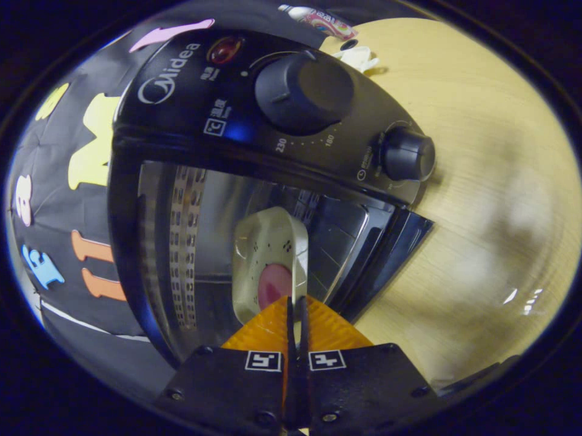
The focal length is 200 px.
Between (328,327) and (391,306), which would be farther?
(391,306)

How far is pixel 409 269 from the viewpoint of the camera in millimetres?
142

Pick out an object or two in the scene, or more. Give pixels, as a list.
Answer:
- plate (253, 241)

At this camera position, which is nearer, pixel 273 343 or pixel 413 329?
pixel 273 343

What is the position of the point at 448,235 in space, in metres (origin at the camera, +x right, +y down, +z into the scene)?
(0.129, 0.016, 0.119)

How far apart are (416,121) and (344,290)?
0.21 m

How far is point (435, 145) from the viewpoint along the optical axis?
0.422 ft

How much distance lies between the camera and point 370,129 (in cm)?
7.6

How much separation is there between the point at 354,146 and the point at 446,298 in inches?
5.90

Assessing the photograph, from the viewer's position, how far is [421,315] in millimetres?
119

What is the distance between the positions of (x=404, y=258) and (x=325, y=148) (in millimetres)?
121

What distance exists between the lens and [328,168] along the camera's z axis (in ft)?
0.26

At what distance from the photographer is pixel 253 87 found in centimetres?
5.0

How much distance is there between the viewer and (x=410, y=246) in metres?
0.13

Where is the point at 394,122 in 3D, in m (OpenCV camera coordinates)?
(0.054, -0.058, 0.079)

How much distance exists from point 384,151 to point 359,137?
20 millimetres

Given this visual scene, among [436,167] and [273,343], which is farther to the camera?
[436,167]

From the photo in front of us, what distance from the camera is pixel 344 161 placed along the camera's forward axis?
79 millimetres
